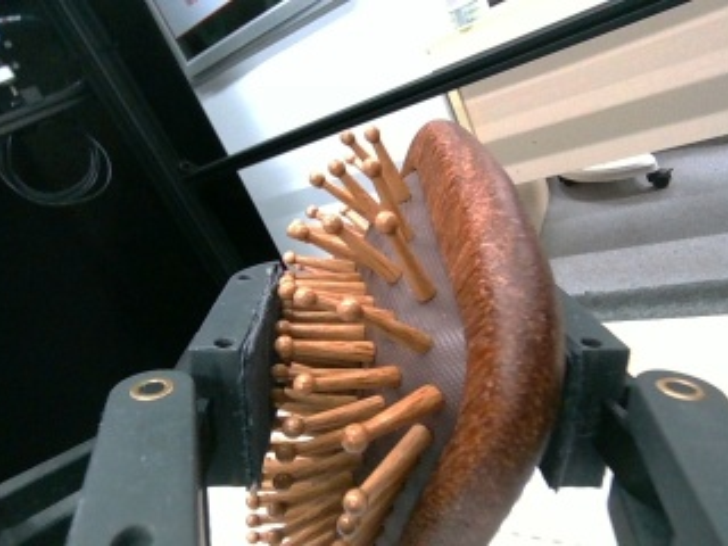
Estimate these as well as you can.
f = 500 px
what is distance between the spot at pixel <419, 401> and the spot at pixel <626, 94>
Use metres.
Approx. 1.249 m
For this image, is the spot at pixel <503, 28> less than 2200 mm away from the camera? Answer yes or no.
Yes
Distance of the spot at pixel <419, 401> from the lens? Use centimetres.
Approx. 7.9 cm
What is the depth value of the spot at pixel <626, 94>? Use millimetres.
Approx. 1109 mm
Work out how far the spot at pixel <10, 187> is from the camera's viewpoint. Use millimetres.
Approx. 1168 mm
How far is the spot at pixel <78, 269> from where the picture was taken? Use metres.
Approx. 1.277 m
